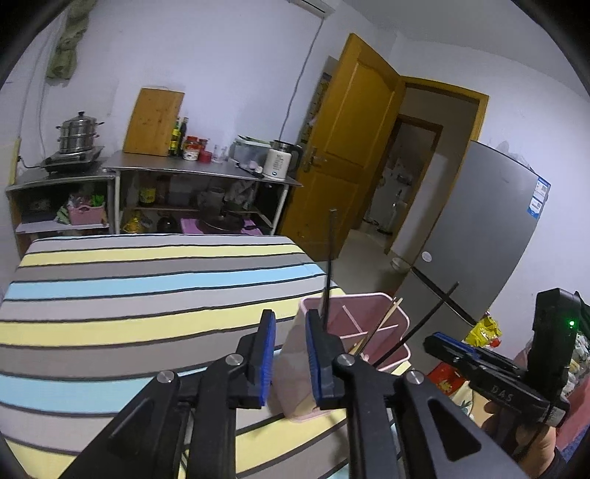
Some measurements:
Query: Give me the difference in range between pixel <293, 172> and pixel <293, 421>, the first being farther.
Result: 1252 millimetres
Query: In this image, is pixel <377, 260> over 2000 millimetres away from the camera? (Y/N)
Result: Y
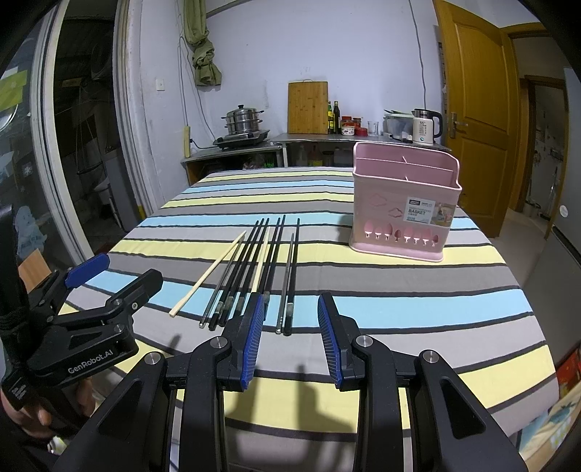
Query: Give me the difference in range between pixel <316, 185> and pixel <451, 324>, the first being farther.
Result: 376 millimetres
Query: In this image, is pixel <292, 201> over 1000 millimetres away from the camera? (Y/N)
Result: N
